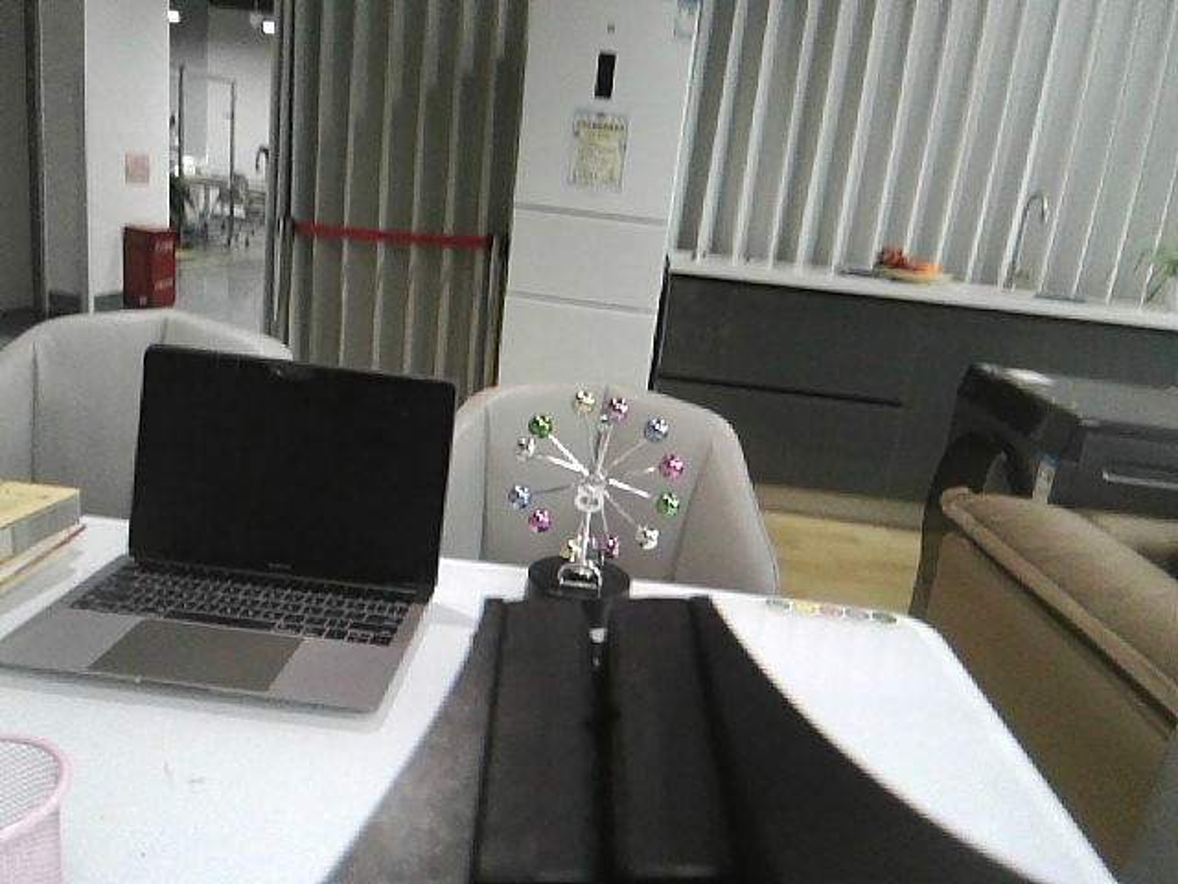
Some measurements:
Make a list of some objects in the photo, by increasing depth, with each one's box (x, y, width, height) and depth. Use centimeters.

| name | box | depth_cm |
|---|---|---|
| gray laptop | [0, 346, 455, 365] | 87.3 |
| light gray chair | [444, 383, 336, 210] | 104.8 |
| light gray chair | [0, 309, 291, 209] | 122.7 |
| brown sofa | [920, 488, 258, 394] | 133.7 |

